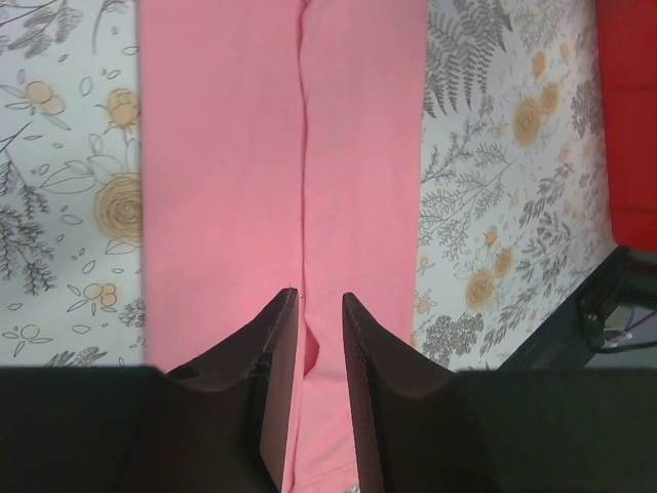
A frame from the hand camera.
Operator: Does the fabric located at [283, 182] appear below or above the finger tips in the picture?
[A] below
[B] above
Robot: [B]
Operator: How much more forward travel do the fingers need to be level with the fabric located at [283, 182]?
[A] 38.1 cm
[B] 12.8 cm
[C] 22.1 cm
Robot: [B]
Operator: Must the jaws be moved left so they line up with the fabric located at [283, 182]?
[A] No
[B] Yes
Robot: [B]
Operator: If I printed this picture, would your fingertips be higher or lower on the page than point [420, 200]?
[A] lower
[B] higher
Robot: [A]
